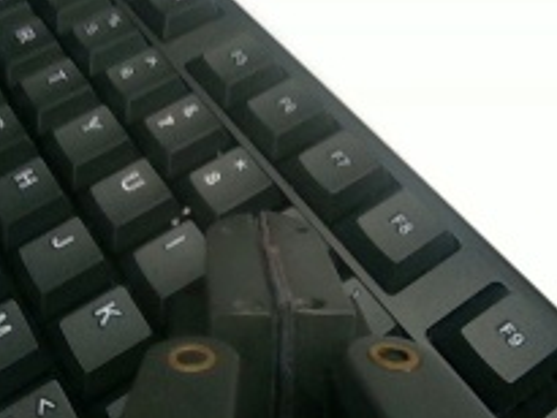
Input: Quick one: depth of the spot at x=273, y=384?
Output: 7.5 cm
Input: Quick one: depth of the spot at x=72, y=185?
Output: 12.6 cm
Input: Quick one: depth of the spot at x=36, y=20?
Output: 15.0 cm
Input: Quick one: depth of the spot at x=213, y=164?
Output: 12.7 cm
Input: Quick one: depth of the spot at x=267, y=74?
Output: 14.4 cm
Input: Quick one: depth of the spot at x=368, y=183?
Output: 12.7 cm
